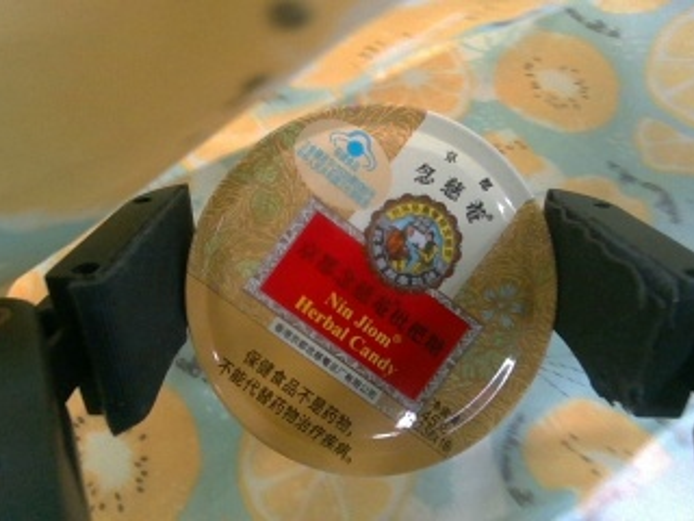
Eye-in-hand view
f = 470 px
Which is further into the scene, the surface at column 519, row 22 or the round candy tin at column 371, row 287?
(A) the round candy tin at column 371, row 287
(B) the surface at column 519, row 22
Answer:
(B) the surface at column 519, row 22
How much distance separates the camera from the surface at column 345, row 246?
(A) 1.7 in
(B) 3.0 in
Answer:
(B) 3.0 in
I want the one farther from the camera, the surface at column 248, row 383 or the surface at column 560, row 74.
(A) the surface at column 248, row 383
(B) the surface at column 560, row 74
Answer:
(B) the surface at column 560, row 74
From the round candy tin at column 371, row 287, how far is the surface at column 519, row 22?
(A) 6.5 in
(B) 1.4 in
(C) 2.4 in
(D) 4.0 in
Answer:
(A) 6.5 in
Find the distance between the surface at column 248, row 383 and the surface at column 560, row 74.
(A) 7.0 in
(B) 3.2 in
Answer:
(A) 7.0 in
What's the straight distance from the surface at column 254, row 289 over to the surface at column 332, row 313?
Answer:
0.5 in
What's the camera's distance to the surface at column 254, row 289?
(A) 1.4 in
(B) 0.7 in
(C) 3.0 in
Answer:
(C) 3.0 in
